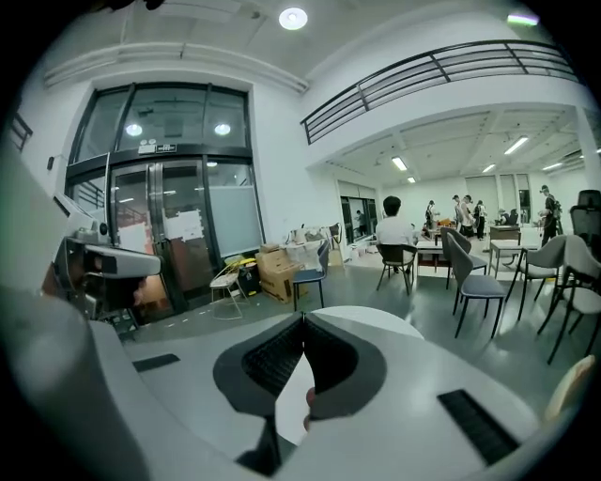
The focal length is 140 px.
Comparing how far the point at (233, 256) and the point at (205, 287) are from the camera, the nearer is the point at (205, 287).
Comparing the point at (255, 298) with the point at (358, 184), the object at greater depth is the point at (358, 184).
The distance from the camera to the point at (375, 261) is 351 centimeters.
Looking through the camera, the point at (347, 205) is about 495 centimeters away.
